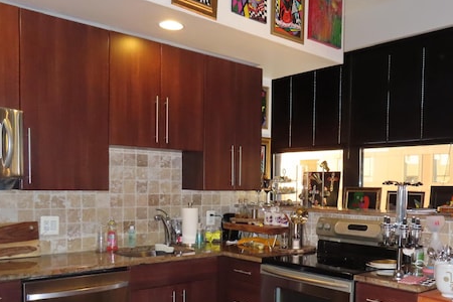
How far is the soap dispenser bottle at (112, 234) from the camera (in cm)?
327.9
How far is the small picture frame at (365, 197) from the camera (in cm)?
429.3
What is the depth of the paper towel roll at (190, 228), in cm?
360.2
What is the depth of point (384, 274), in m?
2.52
